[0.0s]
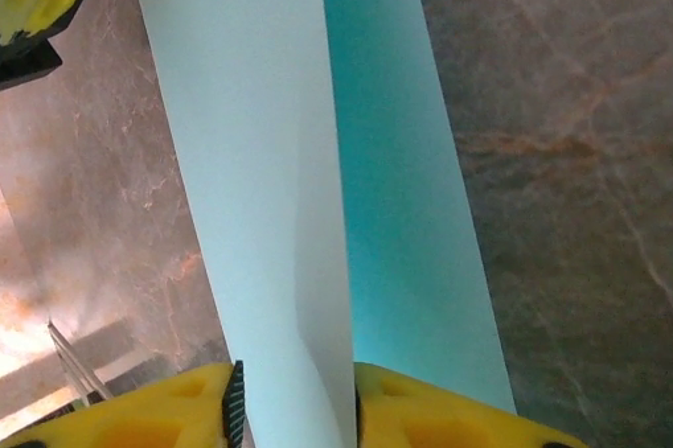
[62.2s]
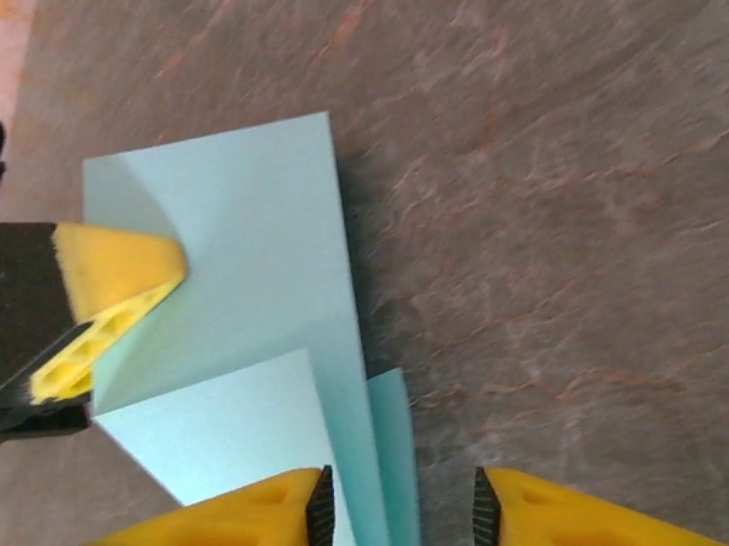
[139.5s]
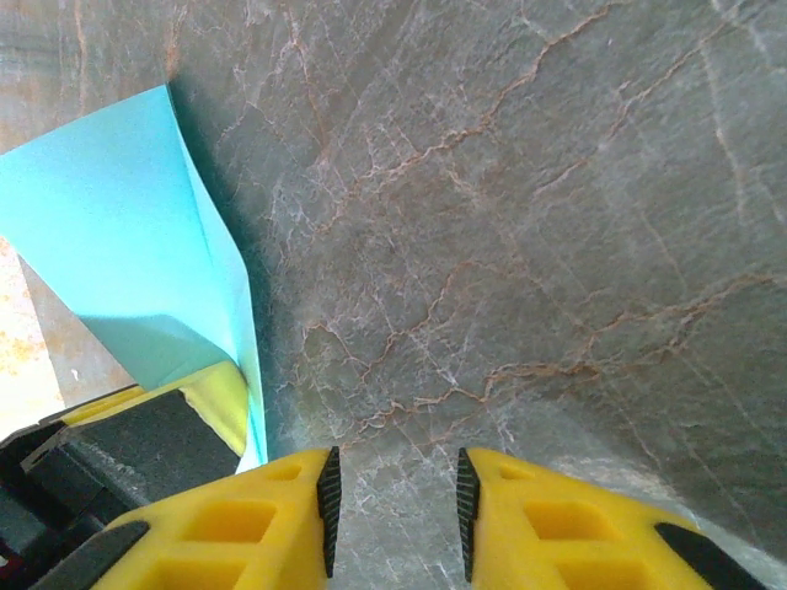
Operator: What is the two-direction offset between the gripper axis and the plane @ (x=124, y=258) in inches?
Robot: Left 4.3 inches, up 0.0 inches.
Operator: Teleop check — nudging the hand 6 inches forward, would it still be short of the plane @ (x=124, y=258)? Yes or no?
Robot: No.
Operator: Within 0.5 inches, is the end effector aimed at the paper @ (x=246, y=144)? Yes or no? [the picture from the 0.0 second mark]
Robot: No.
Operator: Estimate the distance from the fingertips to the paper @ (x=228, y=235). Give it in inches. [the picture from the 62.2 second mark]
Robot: 5.0 inches.
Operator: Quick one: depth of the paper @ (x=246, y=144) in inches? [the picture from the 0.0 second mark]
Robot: 5.0 inches.
